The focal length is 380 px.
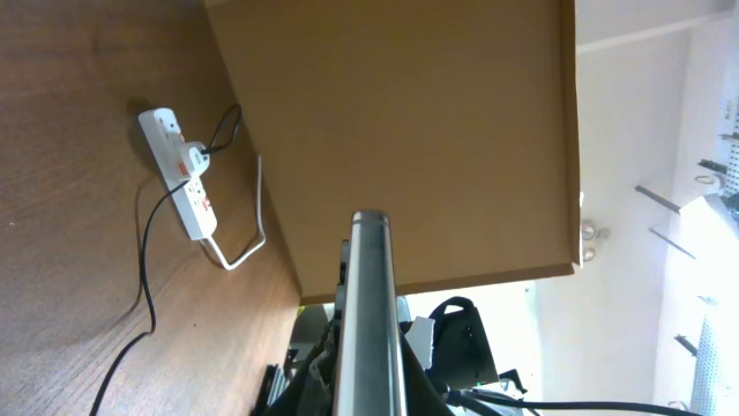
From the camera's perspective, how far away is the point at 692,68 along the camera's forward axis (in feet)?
7.684

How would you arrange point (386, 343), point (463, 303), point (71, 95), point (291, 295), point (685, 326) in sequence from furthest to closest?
1. point (685, 326)
2. point (291, 295)
3. point (71, 95)
4. point (463, 303)
5. point (386, 343)

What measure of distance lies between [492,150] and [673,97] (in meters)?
2.353

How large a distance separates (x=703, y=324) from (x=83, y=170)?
296.7 centimetres

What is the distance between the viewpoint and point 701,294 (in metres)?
2.166

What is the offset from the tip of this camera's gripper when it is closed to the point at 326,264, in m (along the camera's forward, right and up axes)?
(0.983, -0.125, -0.125)

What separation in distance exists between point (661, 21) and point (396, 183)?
1.961 m

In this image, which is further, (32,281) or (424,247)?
(424,247)

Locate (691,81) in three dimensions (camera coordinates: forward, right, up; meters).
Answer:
(2.364, 2.046, 0.811)

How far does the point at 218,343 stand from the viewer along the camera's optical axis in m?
0.613

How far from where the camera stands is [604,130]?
2.546 meters

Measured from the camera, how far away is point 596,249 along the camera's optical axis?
2891mm

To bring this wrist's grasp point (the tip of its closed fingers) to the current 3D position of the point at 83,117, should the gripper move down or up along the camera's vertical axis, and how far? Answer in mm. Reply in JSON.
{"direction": "up", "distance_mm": 140}

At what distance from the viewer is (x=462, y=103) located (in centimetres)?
88.8

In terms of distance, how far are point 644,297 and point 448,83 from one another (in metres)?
3.100

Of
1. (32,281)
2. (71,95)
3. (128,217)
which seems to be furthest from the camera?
(128,217)

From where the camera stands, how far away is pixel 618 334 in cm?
313.3

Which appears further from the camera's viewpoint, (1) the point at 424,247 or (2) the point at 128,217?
(1) the point at 424,247

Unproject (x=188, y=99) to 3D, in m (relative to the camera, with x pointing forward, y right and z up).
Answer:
(0.675, -0.328, 0.197)

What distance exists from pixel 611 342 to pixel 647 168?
1.530 metres

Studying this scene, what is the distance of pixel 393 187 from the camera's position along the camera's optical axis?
976mm

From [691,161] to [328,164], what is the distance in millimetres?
2581

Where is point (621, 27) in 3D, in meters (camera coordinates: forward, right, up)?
(1.951, 1.324, 0.955)

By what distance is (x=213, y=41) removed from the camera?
83.5 centimetres

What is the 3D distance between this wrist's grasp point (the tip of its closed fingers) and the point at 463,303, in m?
0.226

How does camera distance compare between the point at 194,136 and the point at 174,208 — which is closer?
the point at 174,208

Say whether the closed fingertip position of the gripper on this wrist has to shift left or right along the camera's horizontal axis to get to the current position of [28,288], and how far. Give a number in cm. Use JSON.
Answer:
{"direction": "left", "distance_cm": 30.2}
